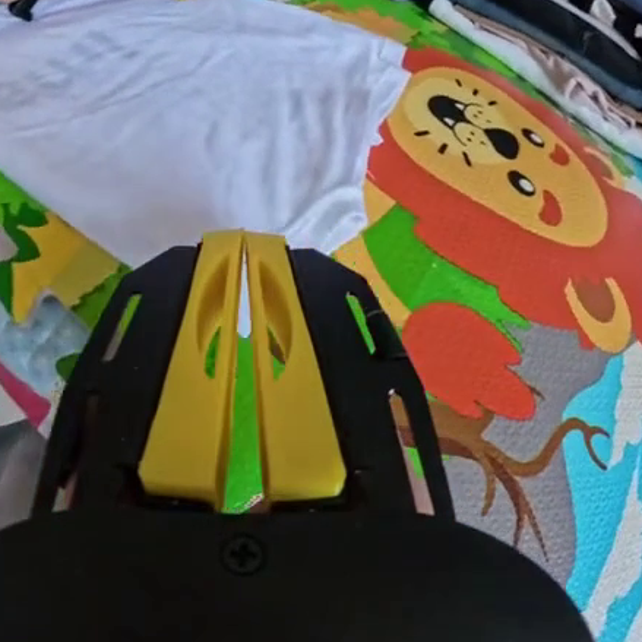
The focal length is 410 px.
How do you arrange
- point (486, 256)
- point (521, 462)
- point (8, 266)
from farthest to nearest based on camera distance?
point (486, 256) > point (521, 462) > point (8, 266)

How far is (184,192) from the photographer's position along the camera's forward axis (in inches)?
12.47

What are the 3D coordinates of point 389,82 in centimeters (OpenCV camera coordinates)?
(9.6, -29.2, 45.9)

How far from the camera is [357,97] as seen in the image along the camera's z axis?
1.402 feet

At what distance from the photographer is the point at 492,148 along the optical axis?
1.636 feet

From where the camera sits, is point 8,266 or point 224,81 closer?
point 8,266

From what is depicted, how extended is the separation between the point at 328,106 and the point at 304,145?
2.99 inches

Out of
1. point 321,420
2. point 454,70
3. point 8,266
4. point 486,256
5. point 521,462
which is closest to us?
point 321,420

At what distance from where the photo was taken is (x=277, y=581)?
0.050 meters

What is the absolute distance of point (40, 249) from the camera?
27.3cm

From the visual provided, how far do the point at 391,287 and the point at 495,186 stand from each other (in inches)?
8.96

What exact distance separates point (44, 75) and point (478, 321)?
1.650 ft

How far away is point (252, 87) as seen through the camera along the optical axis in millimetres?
384

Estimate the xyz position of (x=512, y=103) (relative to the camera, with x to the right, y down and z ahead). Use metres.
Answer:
(0.337, -0.343, 0.594)

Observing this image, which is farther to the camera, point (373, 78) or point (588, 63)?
point (588, 63)

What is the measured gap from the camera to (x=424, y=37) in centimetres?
62.0

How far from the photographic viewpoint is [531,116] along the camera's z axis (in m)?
0.593

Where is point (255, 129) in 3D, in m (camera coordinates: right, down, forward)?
(-0.060, -0.184, 0.363)

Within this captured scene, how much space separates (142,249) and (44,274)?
0.269 feet

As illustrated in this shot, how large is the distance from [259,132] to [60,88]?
0.709 ft

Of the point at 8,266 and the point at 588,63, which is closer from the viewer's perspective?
the point at 8,266

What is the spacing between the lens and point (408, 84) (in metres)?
0.514

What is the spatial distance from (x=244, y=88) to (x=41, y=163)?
0.223 m
